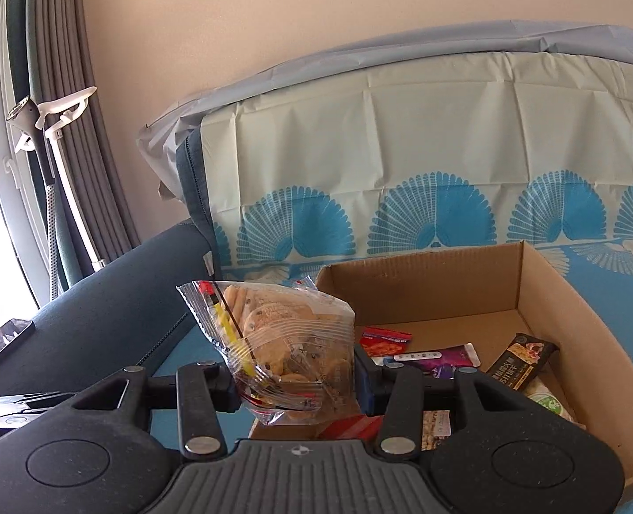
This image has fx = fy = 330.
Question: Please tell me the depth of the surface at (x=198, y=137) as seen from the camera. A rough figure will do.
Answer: 73 cm

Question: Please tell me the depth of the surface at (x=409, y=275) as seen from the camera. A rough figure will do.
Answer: 42 cm

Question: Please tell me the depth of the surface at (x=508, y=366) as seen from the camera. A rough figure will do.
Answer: 26 cm

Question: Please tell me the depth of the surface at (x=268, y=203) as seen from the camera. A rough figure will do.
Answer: 70 cm

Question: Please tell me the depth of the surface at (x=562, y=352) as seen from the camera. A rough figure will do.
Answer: 27 cm

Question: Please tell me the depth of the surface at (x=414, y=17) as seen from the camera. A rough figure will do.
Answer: 65 cm

